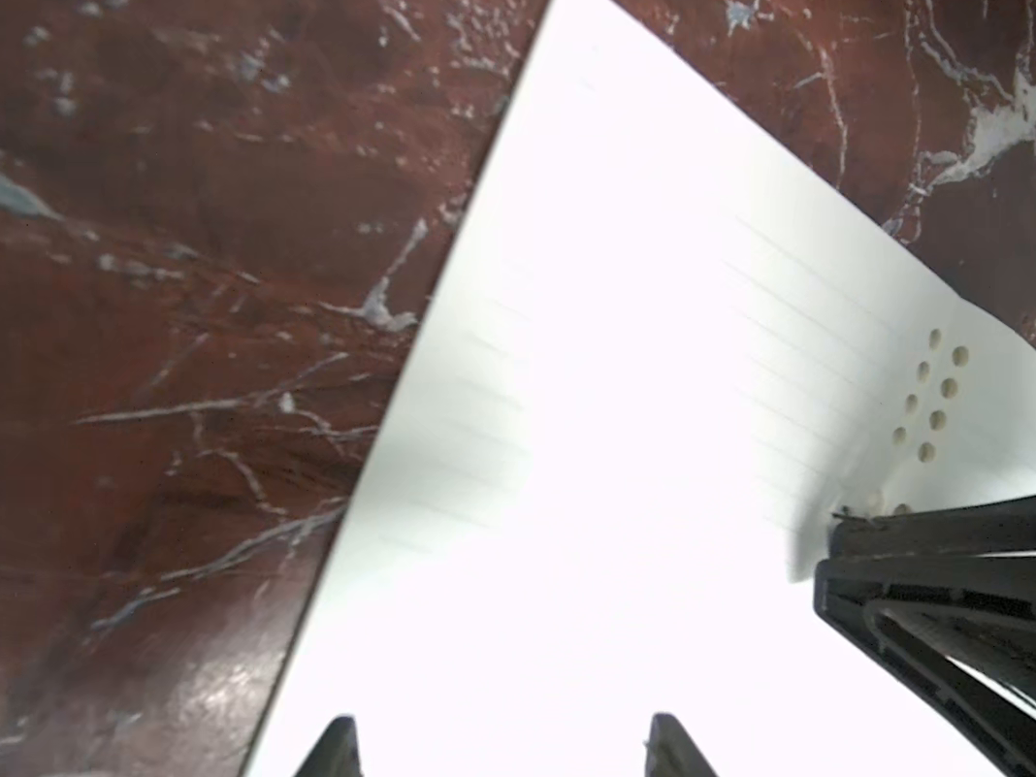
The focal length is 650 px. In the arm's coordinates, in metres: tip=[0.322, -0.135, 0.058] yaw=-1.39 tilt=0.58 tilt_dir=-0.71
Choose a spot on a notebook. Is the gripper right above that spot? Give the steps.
Notebook: at (693, 369)
Spot straight below the gripper: (408, 616)
Error right in the image ≈ 0.071 m
Error up in the image ≈ 0.043 m
Image right, in the arm's axes = (cos(yaw), sin(yaw)) = (cos(-1.39), sin(-1.39)) = (0.180, -0.984)
Image up, in the arm's axes = (-sin(yaw), cos(yaw)) = (0.984, 0.180)
Move = error right * image right + error up * image up = 0.071 * (0.180, -0.984) + 0.043 * (0.984, 0.180) = (0.055, -0.062) m
New position = tip + move = (0.322, -0.135) + (0.055, -0.062) = (0.377, -0.197) m
Distance to move = sqrt(0.055^2 + (-0.062)^2) = 0.083 m
Lined up (within 0.02 m)? 0.083 >= 0.02, so no
